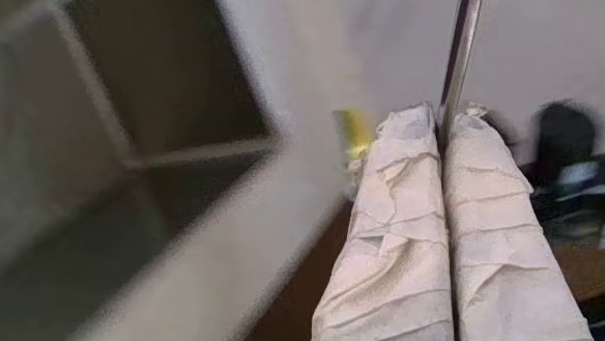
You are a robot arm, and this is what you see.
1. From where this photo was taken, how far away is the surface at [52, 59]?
810 mm or so.
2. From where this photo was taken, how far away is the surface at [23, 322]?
570 mm or so.
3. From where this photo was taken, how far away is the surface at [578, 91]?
721 mm or so.
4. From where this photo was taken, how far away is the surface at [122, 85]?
834 mm or so.
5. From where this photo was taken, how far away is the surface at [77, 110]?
825 mm or so.
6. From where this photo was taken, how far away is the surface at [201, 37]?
759 mm or so.
